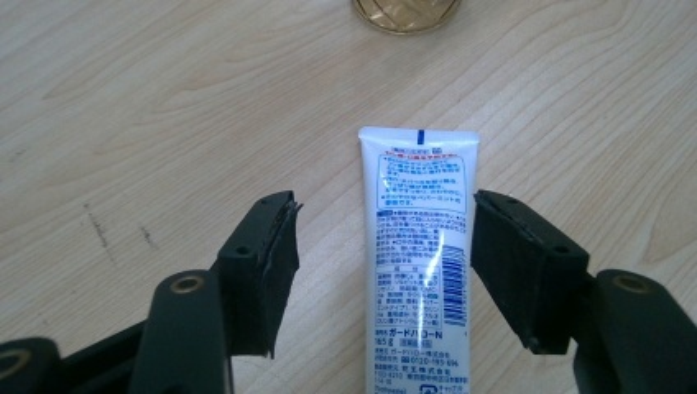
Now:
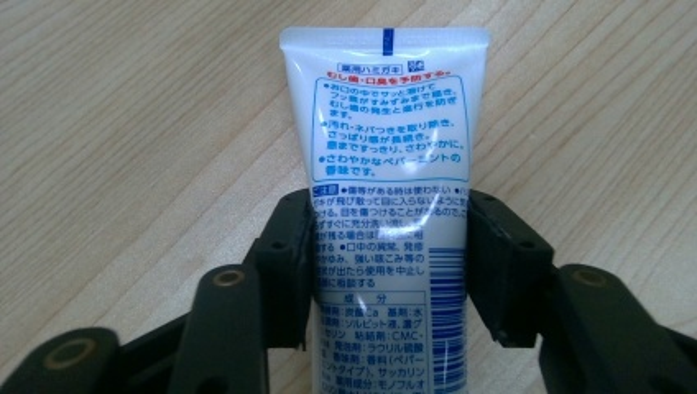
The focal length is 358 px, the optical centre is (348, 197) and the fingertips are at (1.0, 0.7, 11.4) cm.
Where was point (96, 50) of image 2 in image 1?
[245, 131]
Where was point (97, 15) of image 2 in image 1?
[249, 112]
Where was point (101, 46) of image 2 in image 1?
[248, 129]
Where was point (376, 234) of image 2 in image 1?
[412, 236]
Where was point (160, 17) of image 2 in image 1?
[285, 114]
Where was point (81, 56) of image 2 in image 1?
[236, 134]
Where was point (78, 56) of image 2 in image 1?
[234, 134]
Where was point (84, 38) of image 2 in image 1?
[239, 124]
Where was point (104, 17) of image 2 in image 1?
[252, 113]
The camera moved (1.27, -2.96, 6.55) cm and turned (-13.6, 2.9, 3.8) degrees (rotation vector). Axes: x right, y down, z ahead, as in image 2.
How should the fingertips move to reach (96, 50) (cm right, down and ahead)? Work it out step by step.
Same point in image 1: (245, 131)
Lens distortion: small
Without the rotation = (245, 131) rotated by (13.6, -2.9, -3.8) degrees = (209, 44)
Disparity in x = 209 − 96 = 113 px
Pixels from centre = 209 − 348 = -139 px
Depth = (focal length × move right − pixels from centre × move ahead) ÷ disparity = (358 × 1.27 − (-139) × 6.55) ÷ 113 = (454.66 − (-910.45)) ÷ 113 = 1365.11 ÷ 113 = 12.1 cm
Right of the camera ≈ -8.7 cm
Down from the camera ≈ -5.0 cm
Offset = (right, down, depth) − fingertips = (-8.7, -5.0, 12.1) − (1.0, 0.7, 11.4) = (-9.7, -5.7, 0.7) cm
Between the fingers? no
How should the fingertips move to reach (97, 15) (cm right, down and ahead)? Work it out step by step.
Same point in image 1: (249, 112)
Lens distortion: small
Without the rotation = (249, 112) rotated by (13.6, -2.9, -3.8) degrees = (210, 21)
Disparity in x = 210 − 97 = 113 px
Pixels from centre = 210 − 348 = -138 px
Depth = (focal length × move right − pixels from centre × move ahead) ÷ disparity = (358 × 1.27 − (-138) × 6.55) ÷ 113 = (454.66 − (-903.9)) ÷ 113 = 1358.56 ÷ 113 = 12.0 cm
Right of the camera = (x − centre x) × depth ÷ focal length = (97 − 348) × 12.0 ÷ 358 = -8.4 cm
Down from the camera = (y − centre y) × depth ÷ focal length = (15 − 197) × 12.0 ÷ 358 = -6.1 cm
Offset = (right, down, depth) − fingertips = (-8.4, -6.1, 12.0) − (1.0, 0.7, 11.4) = (-9.4, -6.8, 0.6) cm
Between the fingers? no
